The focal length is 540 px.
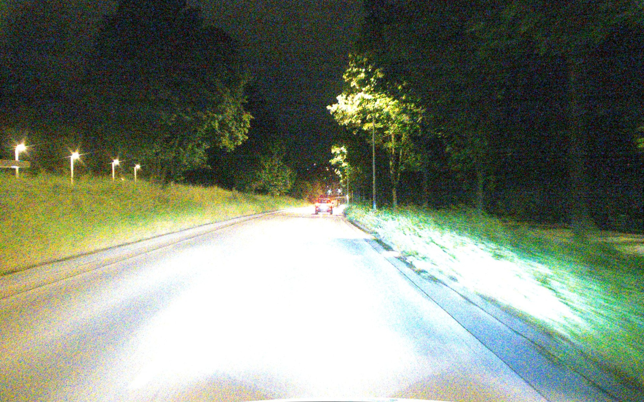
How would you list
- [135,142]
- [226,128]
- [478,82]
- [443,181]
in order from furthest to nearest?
[443,181], [226,128], [135,142], [478,82]

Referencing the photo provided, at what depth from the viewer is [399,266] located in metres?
12.3

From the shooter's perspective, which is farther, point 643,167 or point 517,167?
point 517,167

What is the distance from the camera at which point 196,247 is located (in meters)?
16.2

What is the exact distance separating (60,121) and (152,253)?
1666 inches

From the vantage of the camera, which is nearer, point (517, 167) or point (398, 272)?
point (398, 272)

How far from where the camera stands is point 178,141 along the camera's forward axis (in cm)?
2891

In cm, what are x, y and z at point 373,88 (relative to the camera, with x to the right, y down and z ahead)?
(193, -439, 2278)

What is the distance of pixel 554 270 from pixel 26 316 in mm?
6474

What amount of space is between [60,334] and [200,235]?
603 inches

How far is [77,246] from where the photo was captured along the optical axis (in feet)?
39.3

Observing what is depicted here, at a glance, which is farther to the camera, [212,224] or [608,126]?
[212,224]

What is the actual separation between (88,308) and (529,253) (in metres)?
5.77

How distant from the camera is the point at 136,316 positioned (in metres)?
6.90

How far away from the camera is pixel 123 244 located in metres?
14.6

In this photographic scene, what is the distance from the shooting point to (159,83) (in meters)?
25.3

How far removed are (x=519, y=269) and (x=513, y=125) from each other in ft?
53.4

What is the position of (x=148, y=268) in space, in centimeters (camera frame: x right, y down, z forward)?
(-374, 141, 1136)

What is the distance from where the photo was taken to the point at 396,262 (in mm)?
13145

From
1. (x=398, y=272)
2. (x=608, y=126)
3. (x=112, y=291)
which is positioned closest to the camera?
(x=112, y=291)

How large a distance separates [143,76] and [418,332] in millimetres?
22541

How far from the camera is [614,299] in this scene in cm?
496

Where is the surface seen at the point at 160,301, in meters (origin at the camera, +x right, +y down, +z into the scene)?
(-2.43, 1.44, 7.88)
